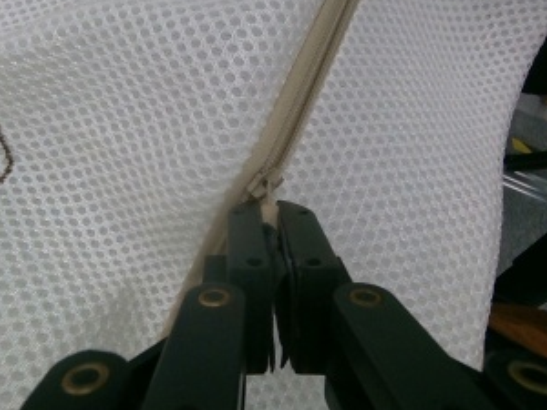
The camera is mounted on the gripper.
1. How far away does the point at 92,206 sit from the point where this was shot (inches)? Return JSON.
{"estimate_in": 4.5}
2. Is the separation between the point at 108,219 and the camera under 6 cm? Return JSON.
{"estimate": false}
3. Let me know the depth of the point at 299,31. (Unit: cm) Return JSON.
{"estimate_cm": 12.1}
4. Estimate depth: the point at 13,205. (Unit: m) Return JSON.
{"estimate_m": 0.120}
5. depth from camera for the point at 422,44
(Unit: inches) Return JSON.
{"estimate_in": 6.9}
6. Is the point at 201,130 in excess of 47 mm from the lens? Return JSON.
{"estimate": true}
